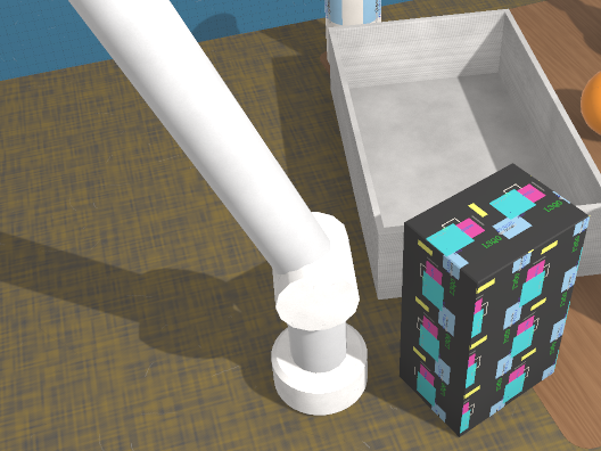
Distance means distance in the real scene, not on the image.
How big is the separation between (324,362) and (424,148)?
0.315 meters

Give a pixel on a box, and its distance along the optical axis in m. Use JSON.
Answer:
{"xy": [487, 294], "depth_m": 0.528}

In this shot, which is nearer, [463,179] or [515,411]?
[515,411]

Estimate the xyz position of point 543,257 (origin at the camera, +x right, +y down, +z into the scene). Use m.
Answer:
(0.153, 0.020, 0.544)

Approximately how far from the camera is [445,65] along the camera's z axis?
0.940 meters

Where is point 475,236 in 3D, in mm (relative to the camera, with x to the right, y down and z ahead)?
(109, 7, 541)

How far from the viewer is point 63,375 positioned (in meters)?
0.688

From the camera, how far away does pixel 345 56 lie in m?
0.919

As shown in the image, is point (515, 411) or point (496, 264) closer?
point (496, 264)

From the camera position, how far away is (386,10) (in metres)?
1.070

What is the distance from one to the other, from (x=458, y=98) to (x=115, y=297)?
0.420 metres

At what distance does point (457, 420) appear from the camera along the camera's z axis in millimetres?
616

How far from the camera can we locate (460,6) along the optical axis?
1068 millimetres

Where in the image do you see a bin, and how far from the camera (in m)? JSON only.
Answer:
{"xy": [452, 126], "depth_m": 0.886}

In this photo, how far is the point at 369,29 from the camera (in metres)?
0.899

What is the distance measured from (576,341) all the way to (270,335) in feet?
0.797

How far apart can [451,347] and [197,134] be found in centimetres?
22.7

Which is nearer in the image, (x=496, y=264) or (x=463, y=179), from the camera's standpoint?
(x=496, y=264)

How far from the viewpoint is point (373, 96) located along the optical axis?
0.934 meters
